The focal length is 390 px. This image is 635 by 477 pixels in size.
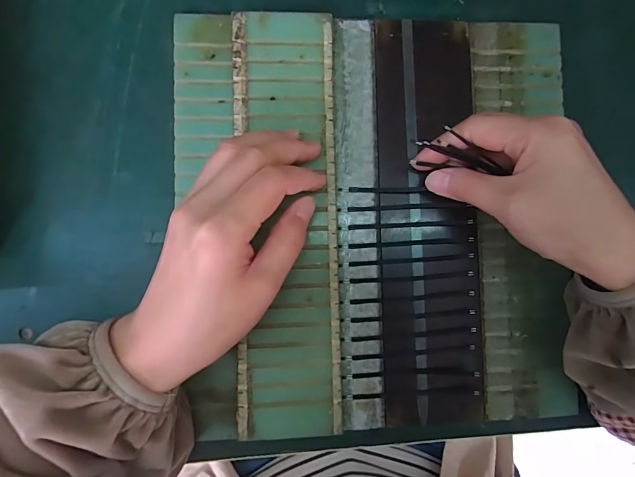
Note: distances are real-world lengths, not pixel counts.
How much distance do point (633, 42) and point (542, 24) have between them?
0.237 feet

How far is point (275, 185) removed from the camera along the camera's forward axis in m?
0.203

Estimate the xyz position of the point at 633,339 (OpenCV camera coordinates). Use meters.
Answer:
(0.160, 0.051, 0.184)

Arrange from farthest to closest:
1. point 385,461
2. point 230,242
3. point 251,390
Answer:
point 385,461 > point 251,390 > point 230,242

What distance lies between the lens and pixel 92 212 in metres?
0.267

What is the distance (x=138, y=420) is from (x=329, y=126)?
0.641ft

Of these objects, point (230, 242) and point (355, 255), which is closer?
point (230, 242)

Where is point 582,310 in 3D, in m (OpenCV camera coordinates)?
(0.150, 0.041, 0.209)

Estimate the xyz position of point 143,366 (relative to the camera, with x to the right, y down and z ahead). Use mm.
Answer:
(-85, 64, 207)

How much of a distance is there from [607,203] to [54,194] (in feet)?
1.051

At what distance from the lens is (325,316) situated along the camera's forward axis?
25.0 cm

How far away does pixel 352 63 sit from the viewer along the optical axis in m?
0.262

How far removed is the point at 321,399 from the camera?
0.248 m

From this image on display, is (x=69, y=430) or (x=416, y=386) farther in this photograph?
(x=416, y=386)

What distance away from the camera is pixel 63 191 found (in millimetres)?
269

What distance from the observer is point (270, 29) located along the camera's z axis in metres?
0.260

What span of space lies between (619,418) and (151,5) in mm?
389

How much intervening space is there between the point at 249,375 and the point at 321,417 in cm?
5.2

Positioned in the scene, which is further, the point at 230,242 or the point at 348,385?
the point at 348,385

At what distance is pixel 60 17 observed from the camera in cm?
27.3

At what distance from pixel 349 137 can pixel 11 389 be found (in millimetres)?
218

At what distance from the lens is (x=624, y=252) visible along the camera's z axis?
179mm

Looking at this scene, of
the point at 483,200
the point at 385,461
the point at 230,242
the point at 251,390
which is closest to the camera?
the point at 230,242
